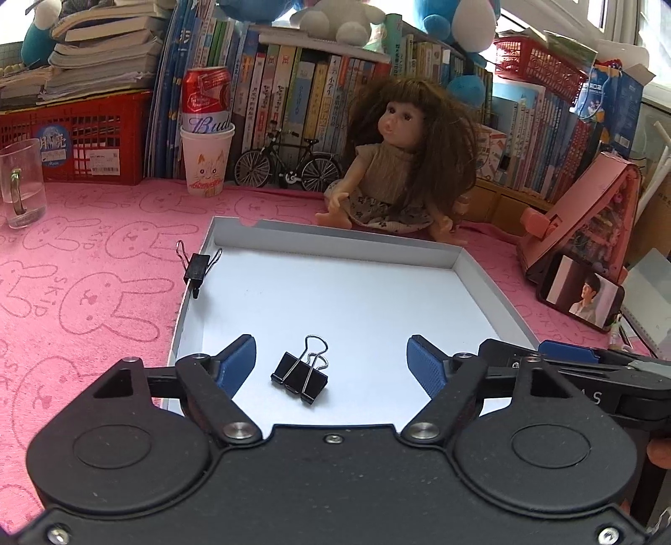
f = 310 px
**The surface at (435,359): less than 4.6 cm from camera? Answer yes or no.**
No

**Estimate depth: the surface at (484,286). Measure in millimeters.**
About 326 mm

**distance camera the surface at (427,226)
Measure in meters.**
About 0.431 m

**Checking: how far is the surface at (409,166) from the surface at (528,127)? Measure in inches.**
About 12.0 in

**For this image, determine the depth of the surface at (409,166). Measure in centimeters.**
About 40.0 cm

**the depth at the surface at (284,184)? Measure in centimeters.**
About 47.6 cm

